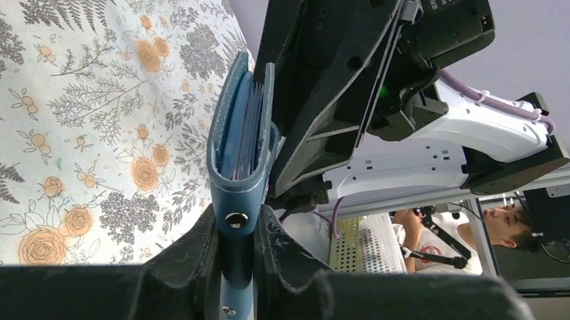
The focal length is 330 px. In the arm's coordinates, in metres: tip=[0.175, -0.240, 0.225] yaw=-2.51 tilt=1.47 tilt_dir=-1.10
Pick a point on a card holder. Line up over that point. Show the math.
Card holder: at (244, 135)
Going straight down, the gripper lands at: (2, 267)
Gap right in the image: about -0.040 m (measured in the arm's xy plane; from this camera angle, the point appears right of the landing spot)
Gap up in the image: about 0.007 m
Image right, in the arm's axes = (cos(yaw), sin(yaw)) = (cos(-2.51), sin(-2.51)) = (-0.807, -0.590)
Image up, in the arm's axes = (-sin(yaw), cos(yaw)) = (0.590, -0.807)
Move = gap right * image right + gap up * image up = -0.040 * (-0.807, -0.590) + 0.007 * (0.590, -0.807) = (0.036, 0.018) m
Target = tip + move = (0.175, -0.240) + (0.036, 0.018) = (0.211, -0.222) m
Distance to move = sqrt(0.036^2 + 0.018^2) = 0.040 m
Lined up already (within 0.02 m)? 0.040 >= 0.02, so no
